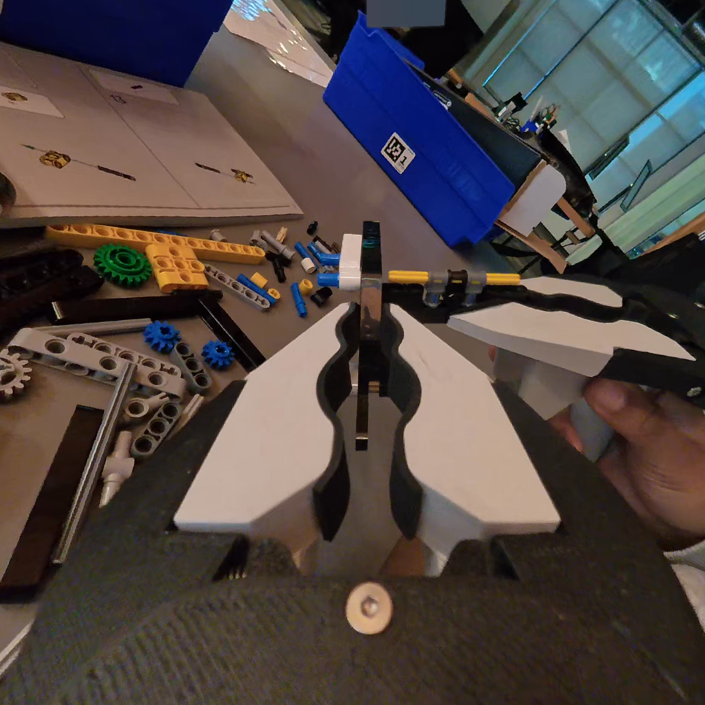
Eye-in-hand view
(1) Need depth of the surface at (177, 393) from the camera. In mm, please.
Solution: Around 156mm.
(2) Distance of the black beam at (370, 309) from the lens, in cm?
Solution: The black beam at (370, 309) sits about 14.3cm away.
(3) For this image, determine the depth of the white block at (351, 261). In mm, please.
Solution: 153mm or so.
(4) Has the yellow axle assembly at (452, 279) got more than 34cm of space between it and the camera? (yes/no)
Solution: No
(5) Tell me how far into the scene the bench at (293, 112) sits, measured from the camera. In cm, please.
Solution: 42.3cm, roughly.
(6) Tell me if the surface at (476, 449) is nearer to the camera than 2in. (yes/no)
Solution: No
